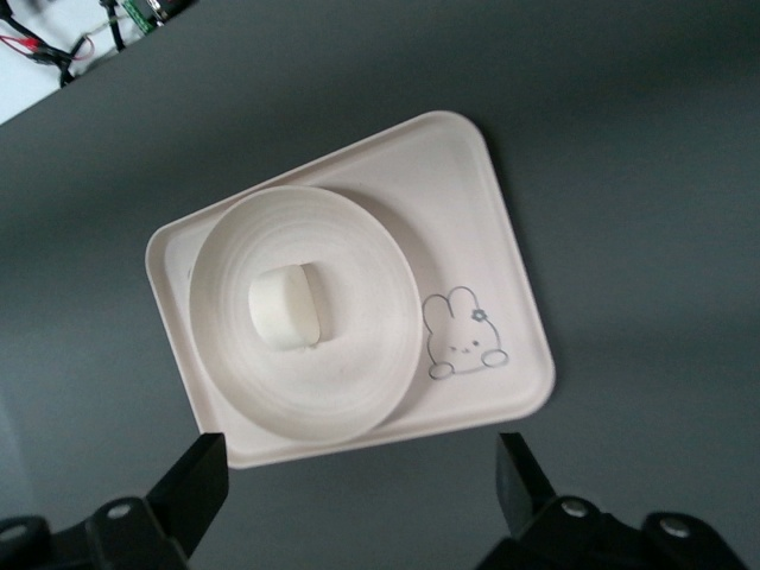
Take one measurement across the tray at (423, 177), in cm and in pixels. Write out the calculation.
Physical size ≈ 22.2 cm
Edges: (302, 166), (390, 441)
Size in pixels = sqrt((390 - 302)^2 + (441 - 166)^2) = 289 px
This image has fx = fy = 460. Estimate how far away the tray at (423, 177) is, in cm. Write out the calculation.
Depth = focal length * physical size / size in pixels = 460 * 22.2 / 289 = 35.3 cm
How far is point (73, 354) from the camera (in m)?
0.454
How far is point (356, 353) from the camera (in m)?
0.356
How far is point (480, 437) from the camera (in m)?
0.337
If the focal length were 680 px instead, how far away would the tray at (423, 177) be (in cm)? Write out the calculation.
Depth = focal length * physical size / size in pixels = 680 * 22.2 / 289 = 52.2 cm
